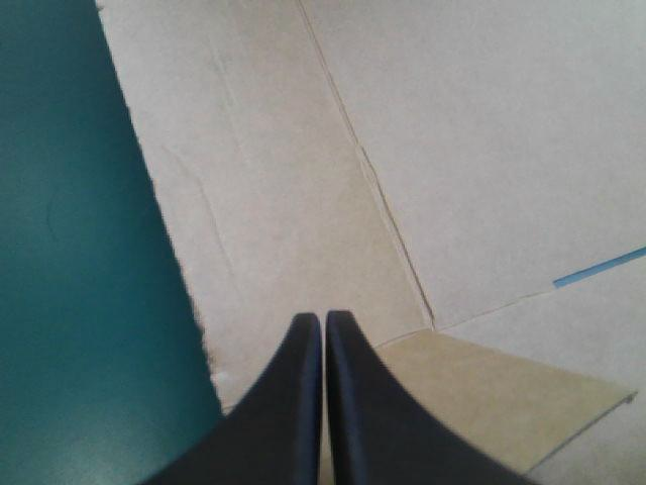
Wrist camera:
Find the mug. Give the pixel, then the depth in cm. I can't see the mug here.
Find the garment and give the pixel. I can't see the garment here.
